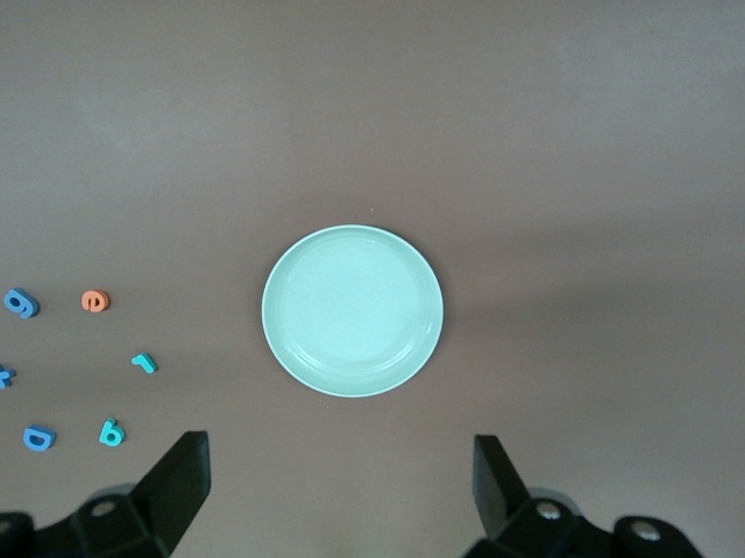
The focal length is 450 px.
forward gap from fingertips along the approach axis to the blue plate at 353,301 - 0.349 m
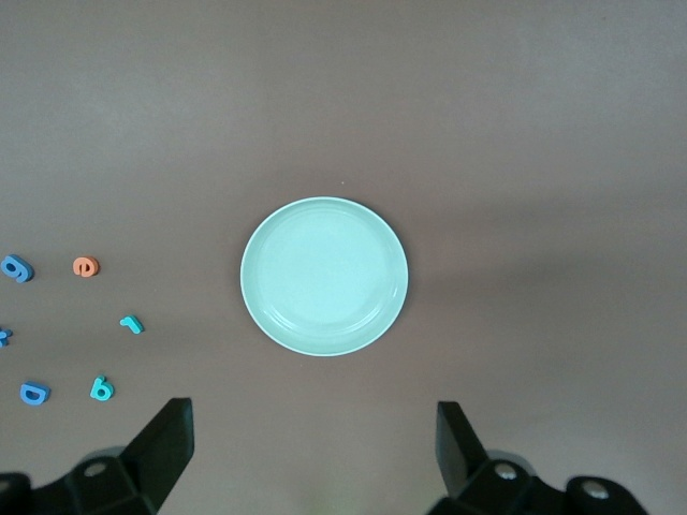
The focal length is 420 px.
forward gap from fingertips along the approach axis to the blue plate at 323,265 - 0.349 m
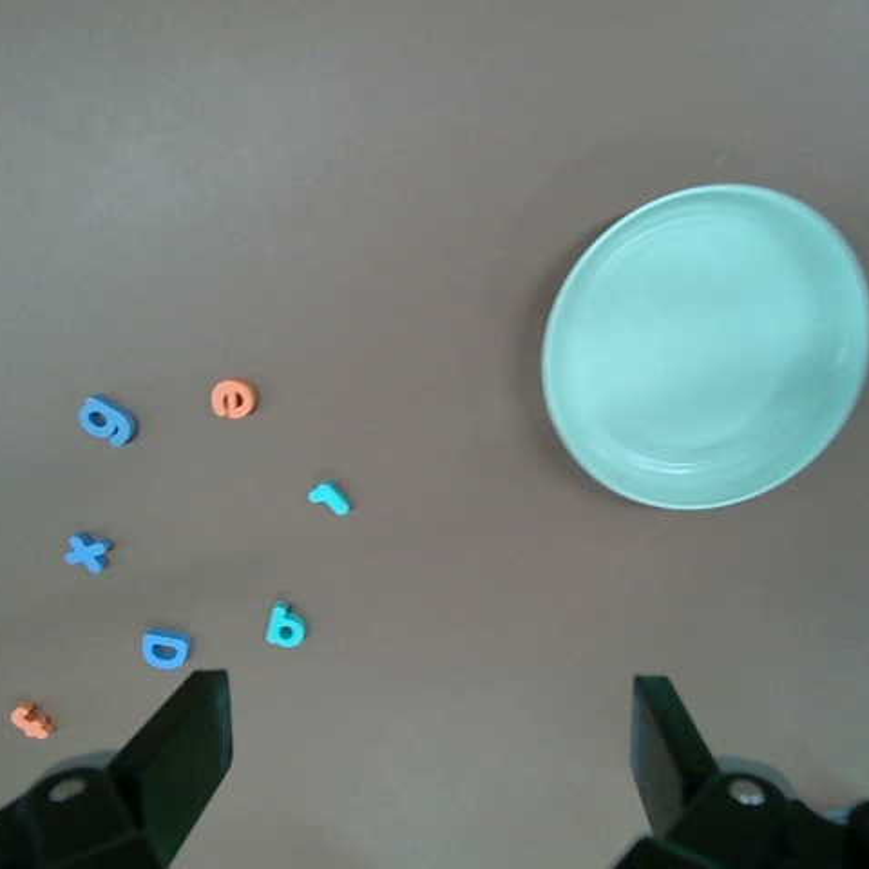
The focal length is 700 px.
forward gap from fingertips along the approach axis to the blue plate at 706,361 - 0.288 m
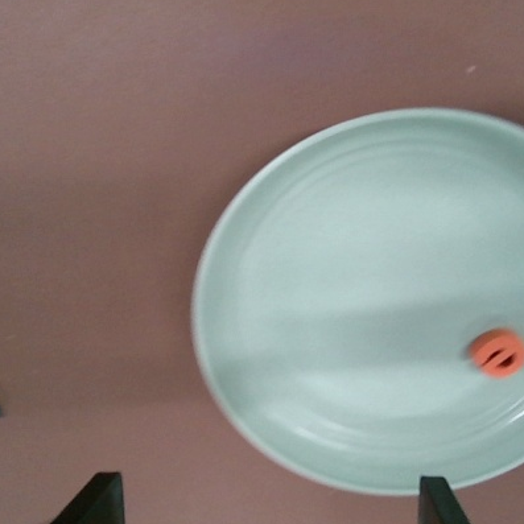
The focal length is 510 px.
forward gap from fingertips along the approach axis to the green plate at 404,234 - 0.083 m
